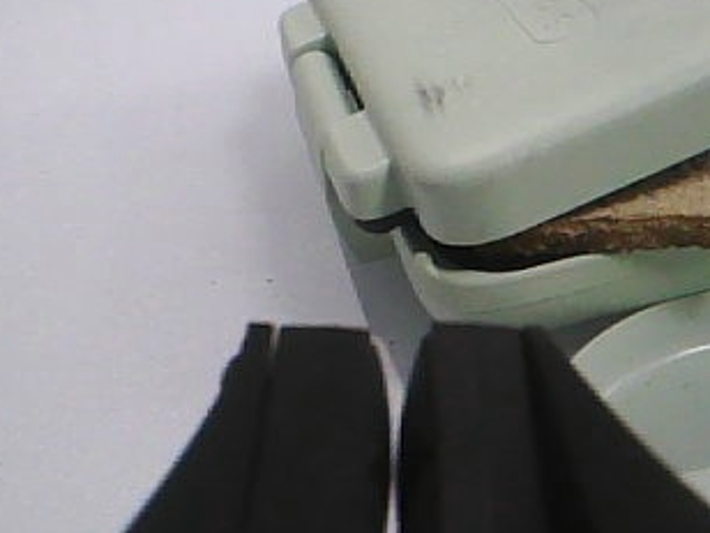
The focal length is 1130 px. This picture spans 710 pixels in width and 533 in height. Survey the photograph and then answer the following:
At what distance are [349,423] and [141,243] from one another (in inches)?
18.22

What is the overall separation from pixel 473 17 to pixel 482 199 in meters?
0.106

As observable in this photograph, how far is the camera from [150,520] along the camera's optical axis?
84mm

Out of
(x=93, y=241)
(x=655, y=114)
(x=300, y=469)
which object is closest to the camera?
(x=300, y=469)

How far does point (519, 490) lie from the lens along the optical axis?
92 mm

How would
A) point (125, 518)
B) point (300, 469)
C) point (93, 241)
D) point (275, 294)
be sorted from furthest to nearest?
point (93, 241) → point (275, 294) → point (125, 518) → point (300, 469)

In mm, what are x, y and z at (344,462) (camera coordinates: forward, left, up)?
(92, 1, -15)

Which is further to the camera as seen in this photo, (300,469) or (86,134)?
(86,134)

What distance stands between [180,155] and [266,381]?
0.516 meters

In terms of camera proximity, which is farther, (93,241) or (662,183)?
(93,241)

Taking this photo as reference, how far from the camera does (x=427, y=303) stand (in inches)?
16.75

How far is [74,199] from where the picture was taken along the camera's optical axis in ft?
1.922

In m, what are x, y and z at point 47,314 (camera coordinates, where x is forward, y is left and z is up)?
(0.515, 0.136, -0.020)

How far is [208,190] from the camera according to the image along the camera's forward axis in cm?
57.8

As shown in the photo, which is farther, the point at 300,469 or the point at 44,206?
the point at 44,206

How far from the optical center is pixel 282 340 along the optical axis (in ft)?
0.357

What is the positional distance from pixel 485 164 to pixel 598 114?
4.3cm

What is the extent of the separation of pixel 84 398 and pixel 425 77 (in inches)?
7.42

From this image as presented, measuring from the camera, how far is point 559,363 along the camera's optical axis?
104 millimetres

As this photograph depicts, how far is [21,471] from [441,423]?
376mm

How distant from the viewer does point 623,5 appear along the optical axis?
1.378 ft

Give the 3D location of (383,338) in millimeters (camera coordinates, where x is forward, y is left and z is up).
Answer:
(474, -12, -29)

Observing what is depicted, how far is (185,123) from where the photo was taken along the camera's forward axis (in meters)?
0.632
